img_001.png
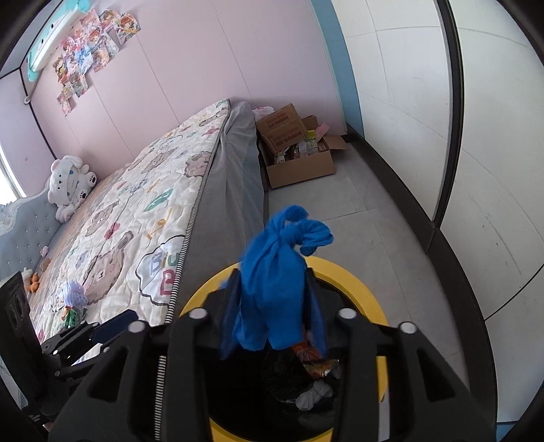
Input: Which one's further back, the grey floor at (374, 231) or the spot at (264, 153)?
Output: The spot at (264, 153) is the more distant one.
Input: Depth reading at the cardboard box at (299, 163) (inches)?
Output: Roughly 50.7in from the viewpoint.
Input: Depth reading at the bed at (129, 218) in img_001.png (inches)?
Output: Approximately 20.7in.
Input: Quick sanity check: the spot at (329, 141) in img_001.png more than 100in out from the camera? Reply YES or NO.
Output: NO
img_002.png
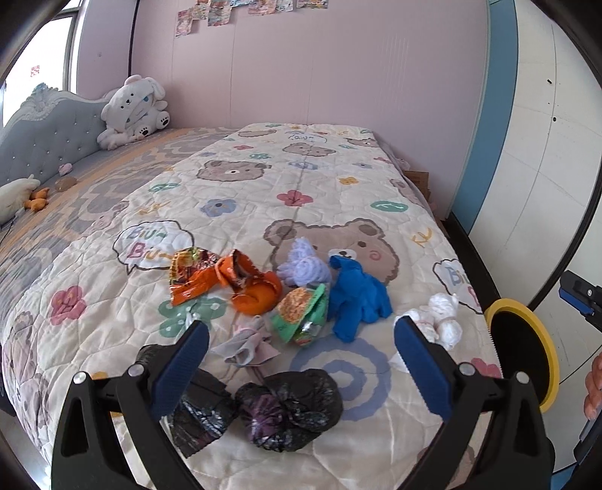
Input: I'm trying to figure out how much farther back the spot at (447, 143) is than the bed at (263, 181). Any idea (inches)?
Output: That's about 26.0in.
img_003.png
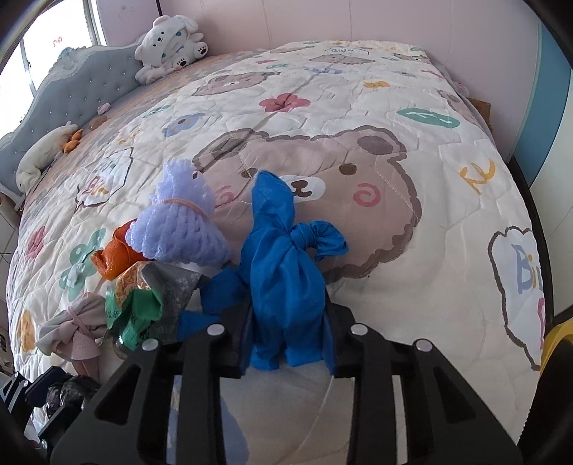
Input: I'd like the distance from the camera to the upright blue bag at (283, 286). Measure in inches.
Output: Roughly 3.8in from the viewpoint.
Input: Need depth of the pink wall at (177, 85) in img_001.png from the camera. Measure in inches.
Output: Roughly 46.8in from the viewpoint.
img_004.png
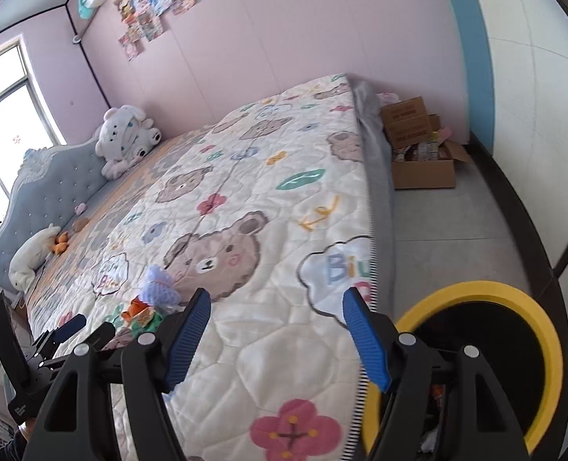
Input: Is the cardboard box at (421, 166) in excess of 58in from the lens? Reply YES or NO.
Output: NO
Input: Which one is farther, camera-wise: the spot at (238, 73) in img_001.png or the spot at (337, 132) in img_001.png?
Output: The spot at (337, 132) in img_001.png is the farther one.
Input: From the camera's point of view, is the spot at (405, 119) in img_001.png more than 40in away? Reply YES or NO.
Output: NO
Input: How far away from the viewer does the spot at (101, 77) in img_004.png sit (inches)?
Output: The spot at (101, 77) in img_004.png sits about 60.6in away.
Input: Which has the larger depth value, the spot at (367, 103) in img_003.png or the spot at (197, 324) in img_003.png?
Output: The spot at (367, 103) in img_003.png is the farther one.
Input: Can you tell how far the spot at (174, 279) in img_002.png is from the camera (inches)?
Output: Approximately 10.9in.
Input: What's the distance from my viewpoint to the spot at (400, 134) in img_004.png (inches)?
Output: Estimated at 44.5in.
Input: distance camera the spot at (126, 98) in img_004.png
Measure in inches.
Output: 66.7in from the camera.
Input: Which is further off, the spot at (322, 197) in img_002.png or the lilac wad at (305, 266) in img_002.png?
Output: The spot at (322, 197) in img_002.png is further away.
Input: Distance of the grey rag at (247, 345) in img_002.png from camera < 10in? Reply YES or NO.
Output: YES
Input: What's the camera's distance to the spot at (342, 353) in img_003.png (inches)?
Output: The camera is 2.6in from the spot at (342, 353) in img_003.png.
